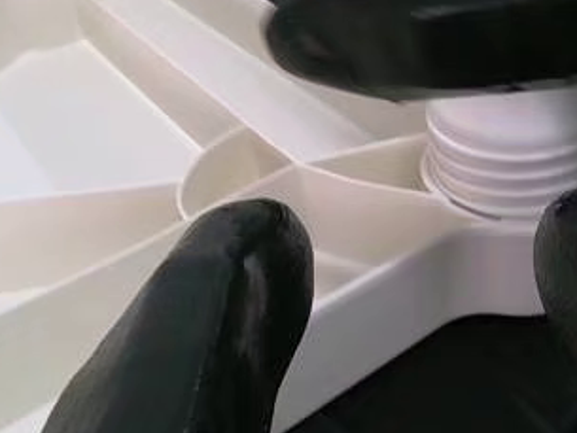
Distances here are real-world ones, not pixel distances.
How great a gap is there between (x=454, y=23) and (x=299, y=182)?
0.080 meters

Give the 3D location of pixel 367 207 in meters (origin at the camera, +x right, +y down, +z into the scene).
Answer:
(0.019, -0.002, 0.180)

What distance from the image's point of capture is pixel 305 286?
9.6cm

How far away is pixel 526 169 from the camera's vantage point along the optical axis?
163 mm

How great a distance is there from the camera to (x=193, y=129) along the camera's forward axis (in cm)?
26.6

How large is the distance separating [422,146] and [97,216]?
85 millimetres

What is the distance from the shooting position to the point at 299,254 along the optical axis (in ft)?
0.305

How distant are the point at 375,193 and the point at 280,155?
0.045 metres

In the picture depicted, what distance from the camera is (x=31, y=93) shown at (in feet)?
1.044

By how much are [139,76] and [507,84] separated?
0.213 meters

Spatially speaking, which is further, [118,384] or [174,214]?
[174,214]

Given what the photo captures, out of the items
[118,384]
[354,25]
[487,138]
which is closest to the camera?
[118,384]

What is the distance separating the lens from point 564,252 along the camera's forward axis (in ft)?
0.285

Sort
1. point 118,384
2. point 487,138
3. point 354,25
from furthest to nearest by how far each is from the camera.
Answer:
point 487,138, point 354,25, point 118,384

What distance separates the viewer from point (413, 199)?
0.176 metres

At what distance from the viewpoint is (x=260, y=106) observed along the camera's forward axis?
9.61 inches

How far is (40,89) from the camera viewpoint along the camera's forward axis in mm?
320

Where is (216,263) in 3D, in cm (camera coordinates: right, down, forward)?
(-0.7, 0.5, 7.6)

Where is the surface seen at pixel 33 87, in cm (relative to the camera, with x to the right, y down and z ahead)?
(-10.3, -5.2, 32.3)

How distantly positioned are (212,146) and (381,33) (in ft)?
0.351

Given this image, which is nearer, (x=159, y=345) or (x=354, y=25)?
(x=159, y=345)

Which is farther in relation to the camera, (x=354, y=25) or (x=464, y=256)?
(x=464, y=256)

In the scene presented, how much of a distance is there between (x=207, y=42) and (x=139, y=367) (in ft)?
0.780
